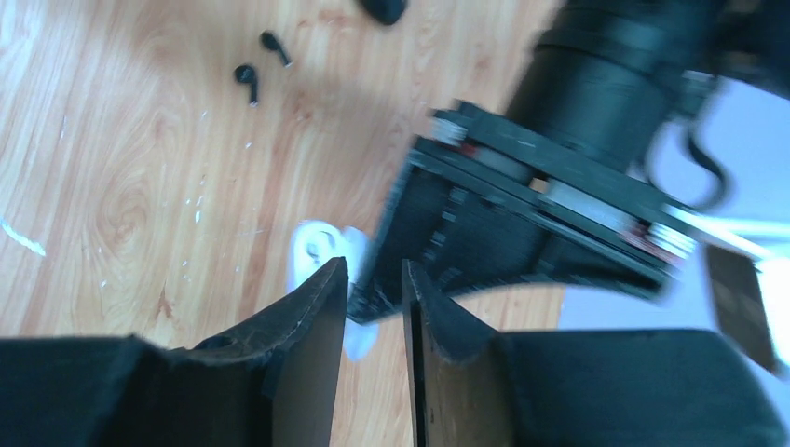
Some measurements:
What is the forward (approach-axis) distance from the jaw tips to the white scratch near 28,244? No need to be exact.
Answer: About 7 centimeters.
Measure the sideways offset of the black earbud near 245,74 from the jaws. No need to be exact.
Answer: 11 centimeters left, roughly.
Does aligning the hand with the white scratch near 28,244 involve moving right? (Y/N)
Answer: N
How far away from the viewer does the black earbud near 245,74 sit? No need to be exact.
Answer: 32 centimeters.
